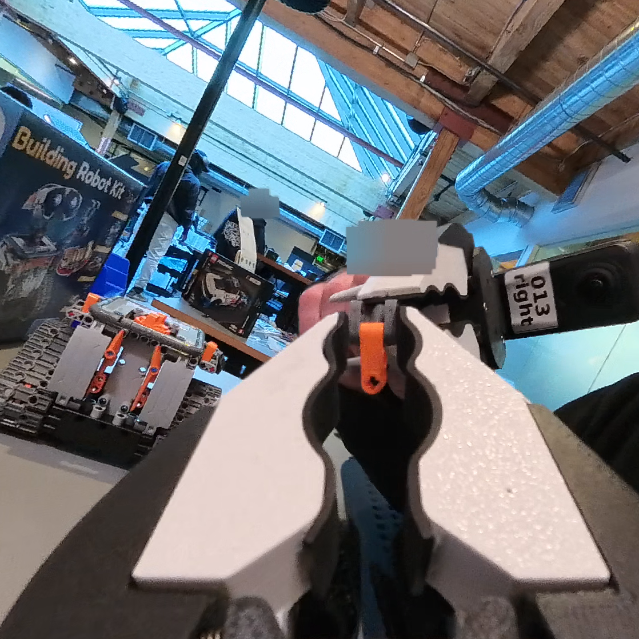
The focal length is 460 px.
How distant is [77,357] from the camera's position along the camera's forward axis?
0.365 meters

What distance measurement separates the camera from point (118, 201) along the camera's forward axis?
1.948 ft

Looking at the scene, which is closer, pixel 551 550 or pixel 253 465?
pixel 551 550

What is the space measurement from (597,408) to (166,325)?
39.7cm

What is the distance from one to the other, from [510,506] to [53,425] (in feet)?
1.266

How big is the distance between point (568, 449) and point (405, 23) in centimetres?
495.9

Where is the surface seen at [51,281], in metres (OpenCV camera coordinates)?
(-0.287, -0.034, 0.550)

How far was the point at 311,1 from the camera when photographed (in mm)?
1782

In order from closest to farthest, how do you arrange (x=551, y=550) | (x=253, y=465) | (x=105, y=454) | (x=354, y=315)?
(x=551, y=550)
(x=253, y=465)
(x=354, y=315)
(x=105, y=454)

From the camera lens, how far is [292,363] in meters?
0.107

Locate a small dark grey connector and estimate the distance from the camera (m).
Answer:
(370, 316), 0.155 m

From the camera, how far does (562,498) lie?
2.65 inches

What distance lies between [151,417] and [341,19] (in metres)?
4.780

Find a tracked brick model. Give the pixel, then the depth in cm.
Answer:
(94, 371), 36.8 cm

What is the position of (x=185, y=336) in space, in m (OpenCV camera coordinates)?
(-0.112, 0.019, 0.412)

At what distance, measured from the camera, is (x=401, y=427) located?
1.209 ft

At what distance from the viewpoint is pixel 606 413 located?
14.50 inches

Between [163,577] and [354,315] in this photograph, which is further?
[354,315]

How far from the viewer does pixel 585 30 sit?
127.39 inches
